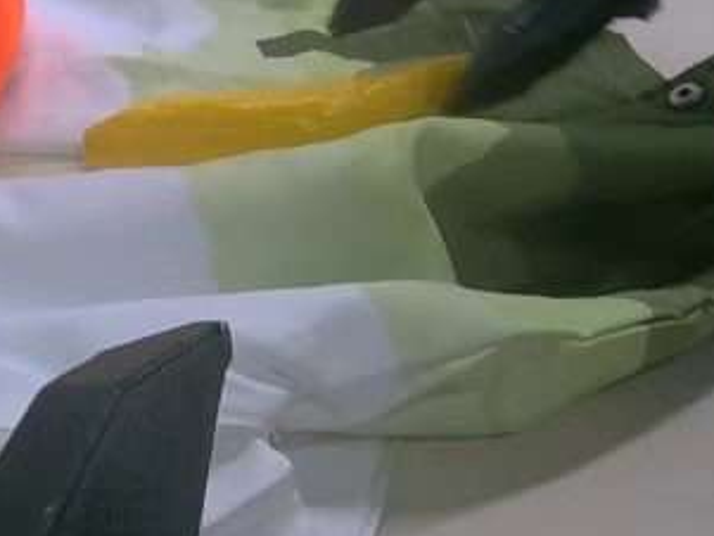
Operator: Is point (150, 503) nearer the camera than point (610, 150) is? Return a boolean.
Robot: True
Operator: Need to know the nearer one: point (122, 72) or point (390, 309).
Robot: That's point (390, 309).
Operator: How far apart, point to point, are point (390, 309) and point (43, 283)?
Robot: It's about 9.3 centimetres.
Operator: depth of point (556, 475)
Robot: I'd estimate 24.6 centimetres.
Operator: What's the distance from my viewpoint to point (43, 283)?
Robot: 25.0 centimetres, roughly.
